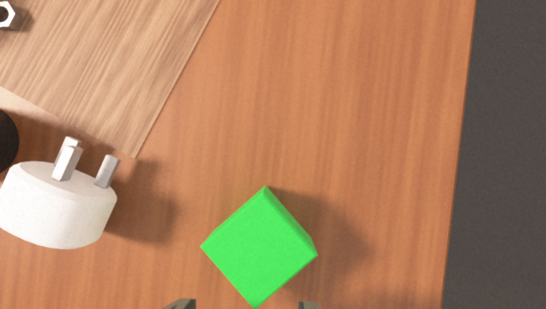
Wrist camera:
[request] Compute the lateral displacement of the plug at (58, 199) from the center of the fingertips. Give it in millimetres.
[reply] For the plug at (58, 199): 79 millimetres to the left.
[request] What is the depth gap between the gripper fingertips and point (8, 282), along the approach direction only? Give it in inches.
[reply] Still 1.7 inches.
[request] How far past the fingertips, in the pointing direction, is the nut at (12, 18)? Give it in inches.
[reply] 1.4 inches ahead.
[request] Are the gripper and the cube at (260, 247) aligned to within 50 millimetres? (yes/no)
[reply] yes
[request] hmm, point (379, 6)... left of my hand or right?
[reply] Right for point (379, 6).
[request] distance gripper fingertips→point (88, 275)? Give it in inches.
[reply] 3.9 inches in a straight line.
